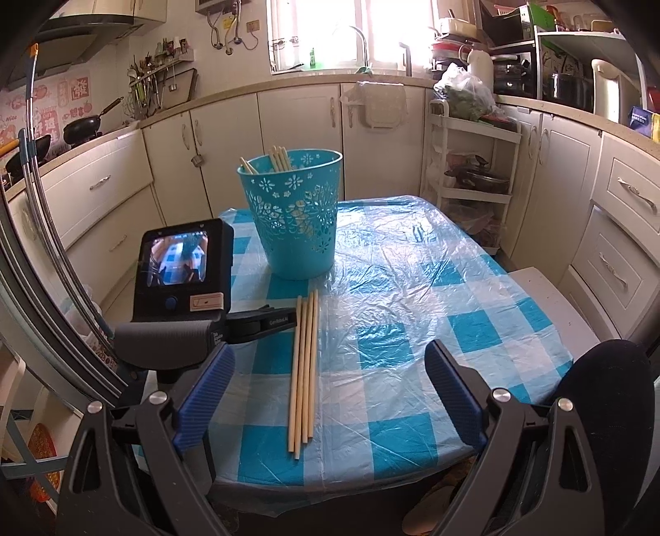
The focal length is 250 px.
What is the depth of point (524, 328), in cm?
23.9
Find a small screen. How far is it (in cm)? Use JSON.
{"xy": [182, 264], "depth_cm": 17.2}
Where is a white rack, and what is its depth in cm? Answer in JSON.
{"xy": [474, 194], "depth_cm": 85.5}
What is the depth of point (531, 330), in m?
0.23
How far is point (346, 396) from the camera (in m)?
0.21
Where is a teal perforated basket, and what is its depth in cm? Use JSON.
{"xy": [295, 215], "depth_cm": 28.5}
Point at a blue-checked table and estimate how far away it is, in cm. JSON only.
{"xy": [413, 313], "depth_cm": 28.8}
